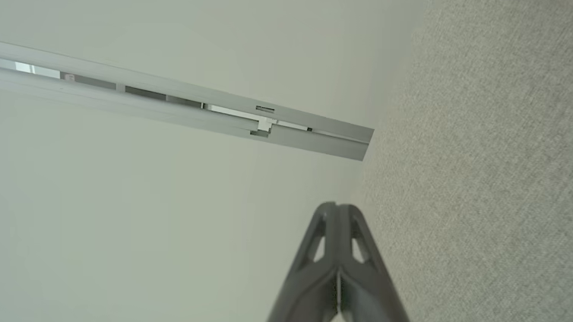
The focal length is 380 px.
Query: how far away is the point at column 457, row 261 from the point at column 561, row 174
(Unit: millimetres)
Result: Straight line: 84 mm.
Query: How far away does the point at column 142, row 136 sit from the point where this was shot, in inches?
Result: It's about 21.2 in away.
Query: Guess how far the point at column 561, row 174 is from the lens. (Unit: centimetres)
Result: Its depth is about 15.3 cm.
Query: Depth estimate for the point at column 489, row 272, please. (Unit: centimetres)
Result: 18.6 cm, roughly.
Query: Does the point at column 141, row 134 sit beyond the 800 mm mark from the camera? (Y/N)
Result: N
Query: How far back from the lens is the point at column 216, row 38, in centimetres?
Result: It's 49.0 cm away.
